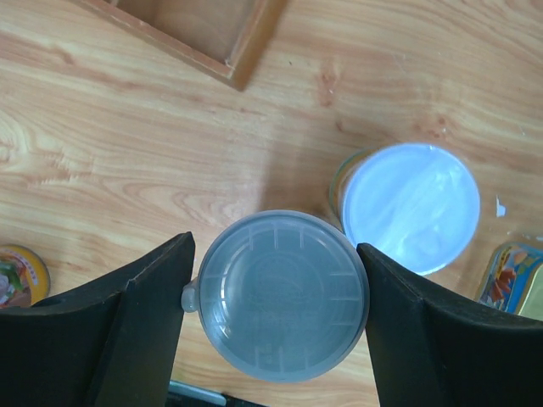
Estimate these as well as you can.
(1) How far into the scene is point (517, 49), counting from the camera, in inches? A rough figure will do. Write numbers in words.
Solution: Ten inches.
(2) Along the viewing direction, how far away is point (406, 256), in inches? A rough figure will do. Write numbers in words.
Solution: Seven inches.
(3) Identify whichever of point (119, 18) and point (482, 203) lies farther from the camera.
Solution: Point (482, 203).
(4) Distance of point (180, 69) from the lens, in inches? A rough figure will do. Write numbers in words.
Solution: Ten inches.
